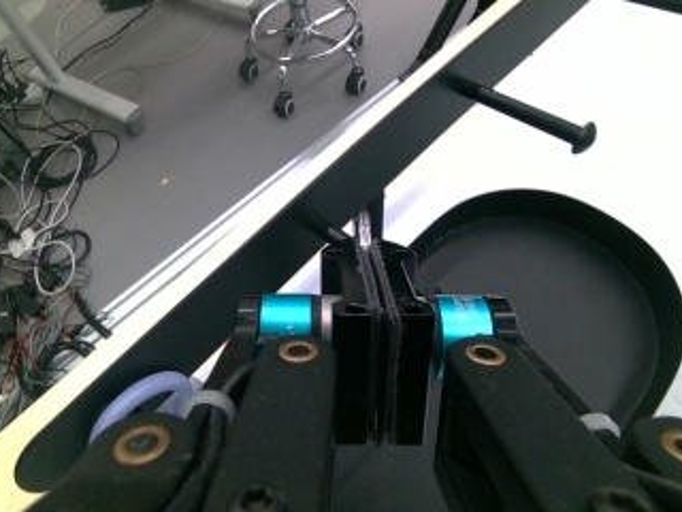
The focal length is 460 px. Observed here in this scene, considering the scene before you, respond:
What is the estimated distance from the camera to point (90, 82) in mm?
1539

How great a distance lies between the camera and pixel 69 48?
65.44 inches

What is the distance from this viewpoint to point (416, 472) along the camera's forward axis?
0.838 feet

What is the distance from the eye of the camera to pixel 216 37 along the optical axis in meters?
1.587

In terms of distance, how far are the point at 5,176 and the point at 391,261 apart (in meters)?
1.520

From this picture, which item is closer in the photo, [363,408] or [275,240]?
[363,408]

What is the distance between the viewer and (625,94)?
0.382 m

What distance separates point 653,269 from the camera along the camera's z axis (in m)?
0.281

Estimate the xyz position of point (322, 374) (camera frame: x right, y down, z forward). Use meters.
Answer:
(-0.003, 0.017, 0.067)

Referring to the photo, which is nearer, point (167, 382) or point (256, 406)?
point (256, 406)

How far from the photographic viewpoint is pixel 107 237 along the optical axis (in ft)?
3.923

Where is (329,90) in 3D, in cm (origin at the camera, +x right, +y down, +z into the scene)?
(-3.7, -49.6, 138.6)

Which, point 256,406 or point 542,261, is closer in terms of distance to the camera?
point 256,406

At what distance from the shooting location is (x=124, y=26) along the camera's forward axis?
66.60 inches

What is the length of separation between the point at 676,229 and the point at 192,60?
1.554m

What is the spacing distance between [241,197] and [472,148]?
0.932 meters

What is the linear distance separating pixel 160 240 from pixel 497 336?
1.201 meters
